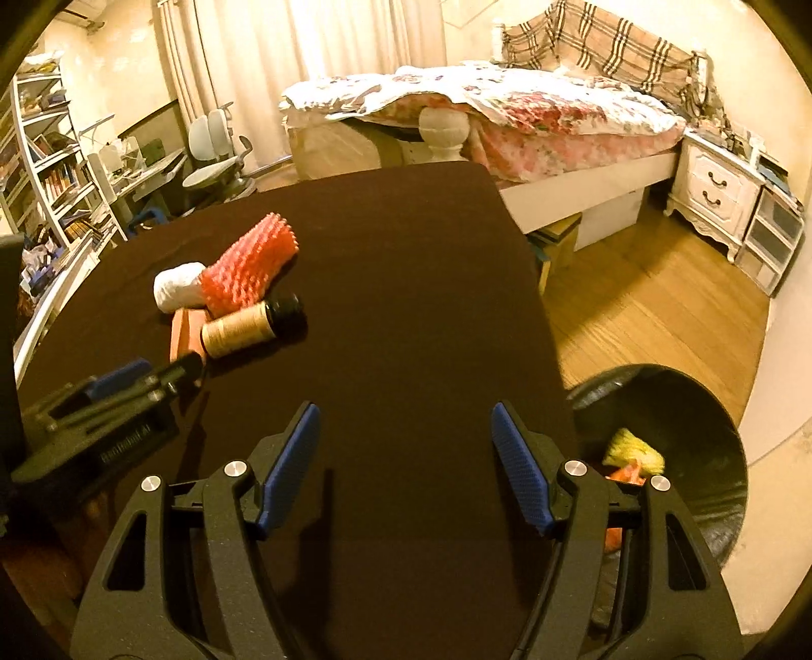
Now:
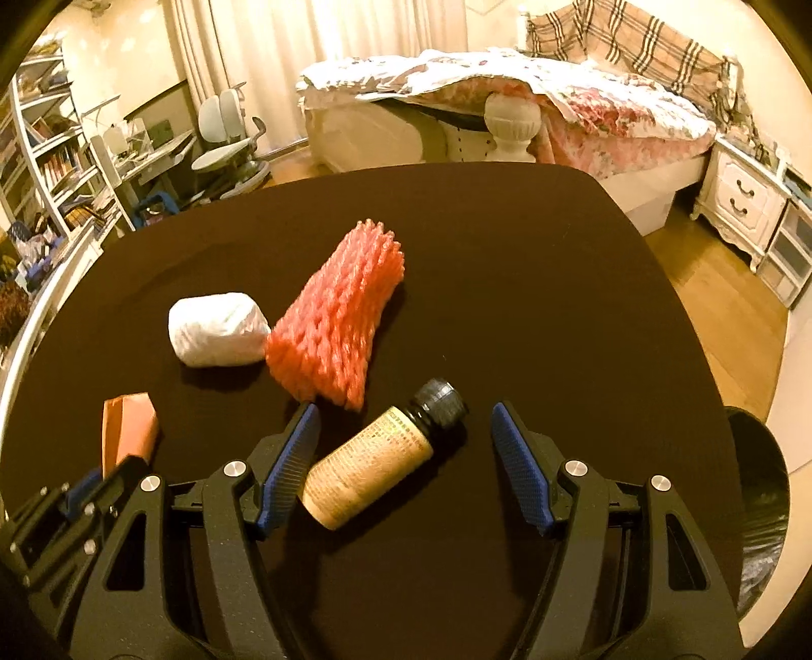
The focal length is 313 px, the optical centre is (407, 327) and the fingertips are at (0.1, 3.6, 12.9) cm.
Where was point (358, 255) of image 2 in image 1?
[259, 233]
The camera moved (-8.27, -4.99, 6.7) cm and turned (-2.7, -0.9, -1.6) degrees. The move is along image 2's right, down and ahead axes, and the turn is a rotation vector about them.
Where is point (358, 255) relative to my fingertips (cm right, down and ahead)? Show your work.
Match in image 1: (259, 233)
Lens distortion: too large to triangulate
Estimated depth ≈ 13.9 cm
Right of the camera = (x − centre x) × depth ÷ focal length = (358 − 407) × 13.9 ÷ 313 = -2.2 cm
Down from the camera = (y − centre y) × depth ÷ focal length = (255 − 327) × 13.9 ÷ 313 = -3.2 cm
Offset = (right, down, depth) − fingertips = (-2.2, -3.2, 13.9) − (0.1, 3.6, 12.9) = (-2.3, -6.8, 1.0) cm
Is that point where the fingertips would close? no
